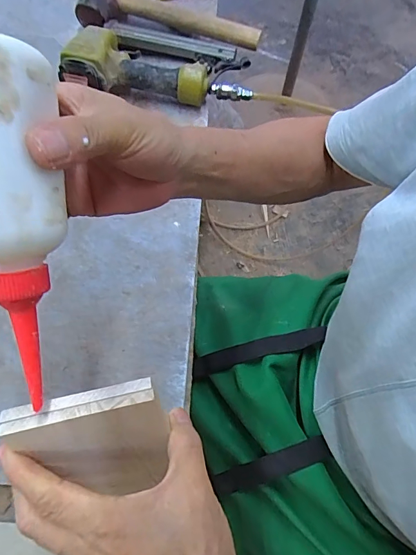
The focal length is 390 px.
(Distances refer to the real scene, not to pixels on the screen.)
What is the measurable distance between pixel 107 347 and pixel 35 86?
299mm

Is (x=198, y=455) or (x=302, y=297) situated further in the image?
(x=302, y=297)

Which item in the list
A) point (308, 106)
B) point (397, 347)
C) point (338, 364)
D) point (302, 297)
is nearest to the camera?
point (397, 347)

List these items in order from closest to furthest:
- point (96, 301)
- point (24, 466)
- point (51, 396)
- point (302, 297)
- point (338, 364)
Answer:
point (24, 466) < point (338, 364) < point (51, 396) < point (96, 301) < point (302, 297)

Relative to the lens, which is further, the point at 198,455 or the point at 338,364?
the point at 338,364

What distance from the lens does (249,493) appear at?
450 mm

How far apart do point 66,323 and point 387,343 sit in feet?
1.06

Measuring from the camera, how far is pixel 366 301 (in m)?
0.29

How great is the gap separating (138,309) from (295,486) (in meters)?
0.25

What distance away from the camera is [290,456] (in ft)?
1.33

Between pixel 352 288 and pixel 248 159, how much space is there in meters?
0.13

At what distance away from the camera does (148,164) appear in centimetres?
22.6

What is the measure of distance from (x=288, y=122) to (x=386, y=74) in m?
1.63

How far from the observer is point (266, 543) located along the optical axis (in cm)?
43.8

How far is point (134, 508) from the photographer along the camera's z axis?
224mm

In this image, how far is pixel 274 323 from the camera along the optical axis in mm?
478

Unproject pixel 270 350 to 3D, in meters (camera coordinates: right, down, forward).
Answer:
(0.073, 0.085, 0.453)

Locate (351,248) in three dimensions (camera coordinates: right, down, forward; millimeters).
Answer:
(459, -93, 1226)

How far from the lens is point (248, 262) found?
1.20 metres

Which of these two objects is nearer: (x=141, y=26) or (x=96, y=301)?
(x=96, y=301)

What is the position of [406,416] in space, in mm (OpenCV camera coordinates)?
(136, 95, 268)

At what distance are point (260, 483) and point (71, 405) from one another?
0.28 m

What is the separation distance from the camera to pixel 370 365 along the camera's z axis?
29.9 centimetres
